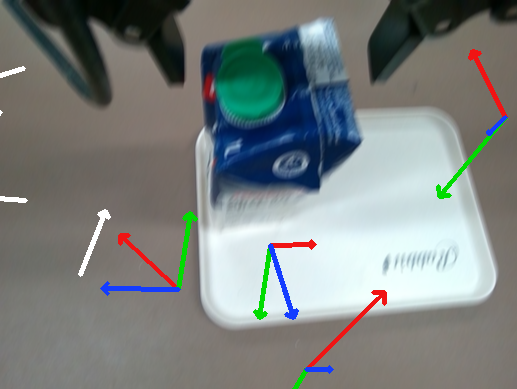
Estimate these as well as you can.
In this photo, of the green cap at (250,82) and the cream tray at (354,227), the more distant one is the cream tray.
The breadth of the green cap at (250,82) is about 3.0 centimeters.
